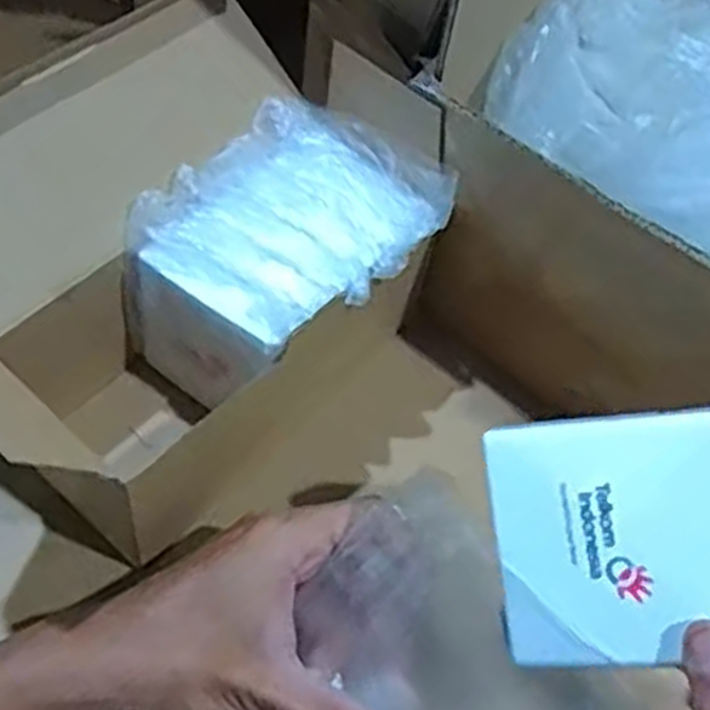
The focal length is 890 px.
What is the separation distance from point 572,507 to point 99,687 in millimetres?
187

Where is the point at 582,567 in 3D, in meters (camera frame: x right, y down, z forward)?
(0.080, 0.074, 0.333)

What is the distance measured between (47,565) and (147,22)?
265 millimetres

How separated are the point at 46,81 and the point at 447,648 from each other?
0.986 feet

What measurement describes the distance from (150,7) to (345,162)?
125 millimetres

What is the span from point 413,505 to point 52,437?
0.146 meters

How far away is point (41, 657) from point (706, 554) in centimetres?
24.4

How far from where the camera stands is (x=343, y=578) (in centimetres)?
37.7

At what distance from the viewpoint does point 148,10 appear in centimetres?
42.5

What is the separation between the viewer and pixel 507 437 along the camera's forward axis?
13.52 inches

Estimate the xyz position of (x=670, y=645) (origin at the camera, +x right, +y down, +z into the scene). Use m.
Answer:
(0.108, 0.098, 0.325)

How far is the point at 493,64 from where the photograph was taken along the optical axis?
1.473 ft

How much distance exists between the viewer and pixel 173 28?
43.3 centimetres

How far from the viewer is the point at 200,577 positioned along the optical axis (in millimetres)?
359

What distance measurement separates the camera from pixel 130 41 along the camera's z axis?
41.9 cm

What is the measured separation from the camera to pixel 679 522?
0.324m

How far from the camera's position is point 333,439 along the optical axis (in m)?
0.515

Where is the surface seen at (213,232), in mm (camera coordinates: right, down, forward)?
(-67, -59, 415)

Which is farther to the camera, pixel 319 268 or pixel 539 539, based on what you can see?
pixel 319 268

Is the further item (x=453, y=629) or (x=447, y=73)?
(x=447, y=73)
